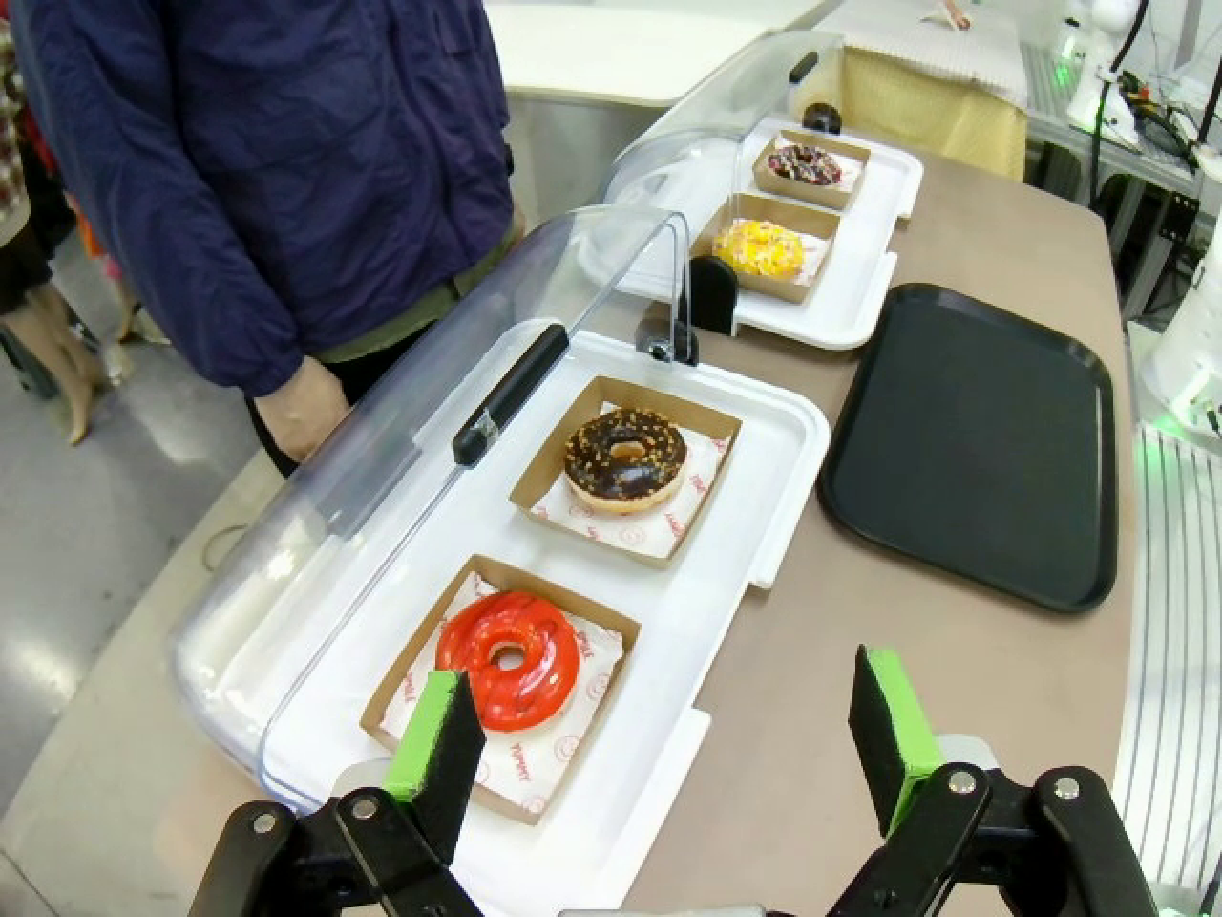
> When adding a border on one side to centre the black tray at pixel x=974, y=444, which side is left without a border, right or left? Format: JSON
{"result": "left"}
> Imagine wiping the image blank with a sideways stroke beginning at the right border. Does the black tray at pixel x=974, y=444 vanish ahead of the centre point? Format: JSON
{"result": "yes"}
